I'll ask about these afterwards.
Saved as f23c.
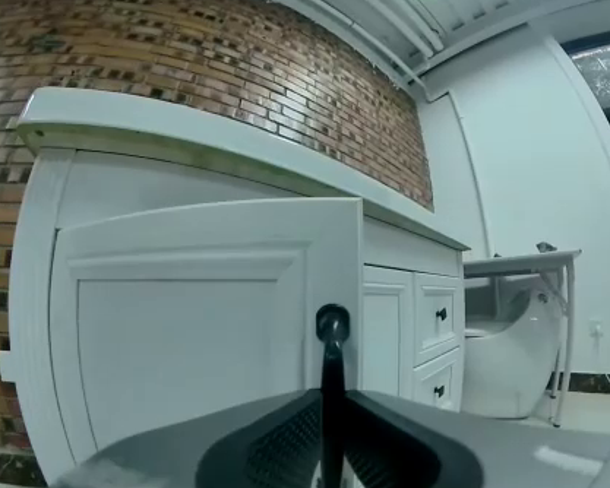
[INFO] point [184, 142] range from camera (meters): 0.22
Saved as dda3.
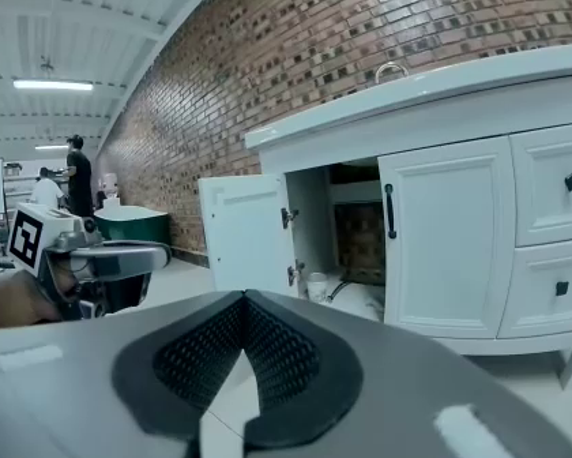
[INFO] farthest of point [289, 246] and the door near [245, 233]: point [289, 246]
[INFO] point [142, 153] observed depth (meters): 2.08
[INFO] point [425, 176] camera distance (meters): 0.41
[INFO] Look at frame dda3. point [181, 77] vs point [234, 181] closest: point [234, 181]
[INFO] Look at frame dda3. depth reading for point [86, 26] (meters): 0.86
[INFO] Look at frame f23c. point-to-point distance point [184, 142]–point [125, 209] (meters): 0.09
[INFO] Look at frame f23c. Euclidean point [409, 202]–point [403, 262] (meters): 0.13
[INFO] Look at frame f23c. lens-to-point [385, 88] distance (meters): 1.49
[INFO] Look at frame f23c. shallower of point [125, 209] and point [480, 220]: point [125, 209]
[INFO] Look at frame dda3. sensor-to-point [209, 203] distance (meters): 0.39
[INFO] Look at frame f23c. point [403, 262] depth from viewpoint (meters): 0.45
